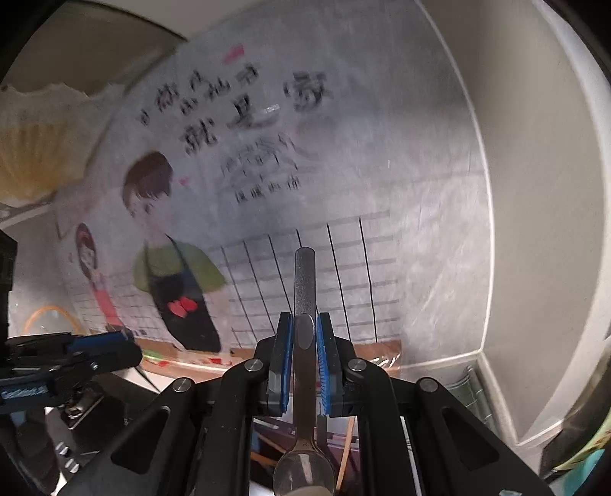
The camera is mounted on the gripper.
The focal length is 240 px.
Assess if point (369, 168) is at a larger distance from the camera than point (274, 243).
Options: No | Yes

No

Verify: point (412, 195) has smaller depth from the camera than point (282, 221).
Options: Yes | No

Yes

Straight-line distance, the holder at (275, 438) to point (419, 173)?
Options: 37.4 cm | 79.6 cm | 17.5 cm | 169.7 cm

37.4 cm

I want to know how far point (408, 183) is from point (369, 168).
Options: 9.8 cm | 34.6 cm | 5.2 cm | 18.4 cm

5.2 cm

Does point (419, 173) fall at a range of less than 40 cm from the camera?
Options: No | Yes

Yes

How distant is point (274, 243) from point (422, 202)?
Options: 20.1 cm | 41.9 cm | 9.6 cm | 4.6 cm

20.1 cm

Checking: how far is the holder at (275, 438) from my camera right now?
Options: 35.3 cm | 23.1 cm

23.1 cm

